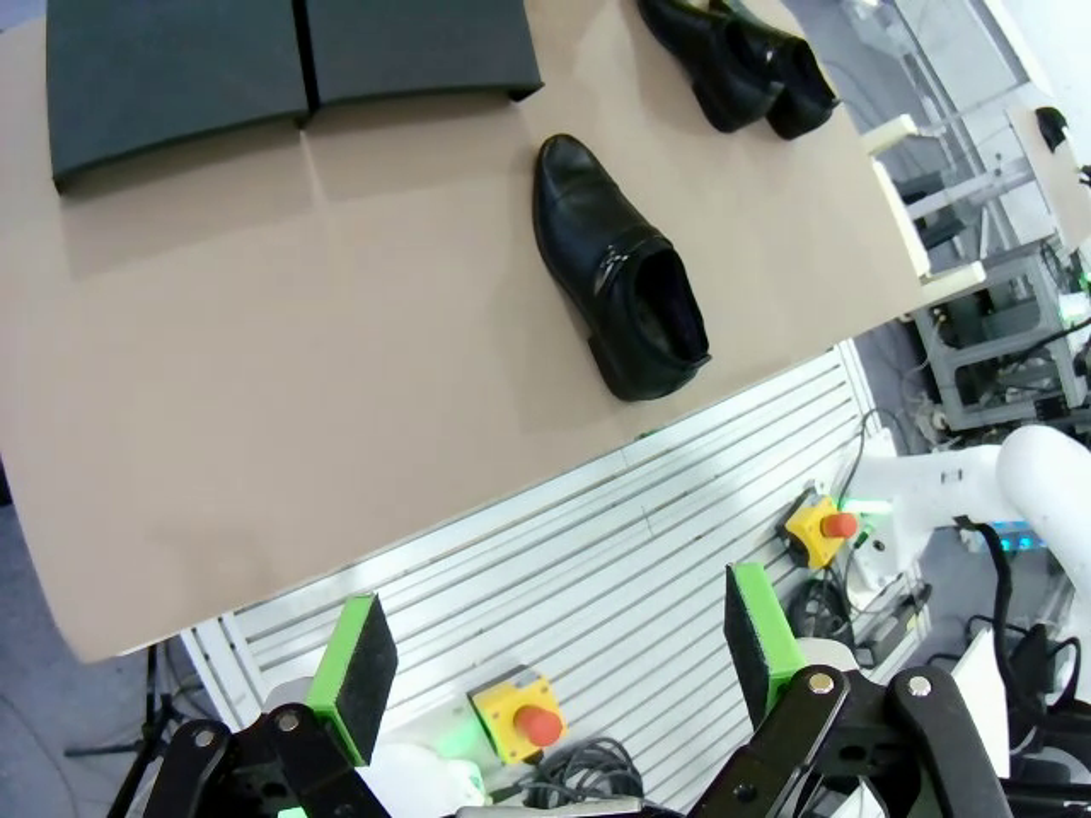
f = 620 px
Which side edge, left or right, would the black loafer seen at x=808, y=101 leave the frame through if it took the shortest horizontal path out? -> Right
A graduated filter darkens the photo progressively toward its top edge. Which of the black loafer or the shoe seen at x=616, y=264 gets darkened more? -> The black loafer
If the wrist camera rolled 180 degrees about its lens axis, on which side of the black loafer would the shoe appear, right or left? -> Right
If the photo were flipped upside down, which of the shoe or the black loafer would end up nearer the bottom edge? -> The black loafer
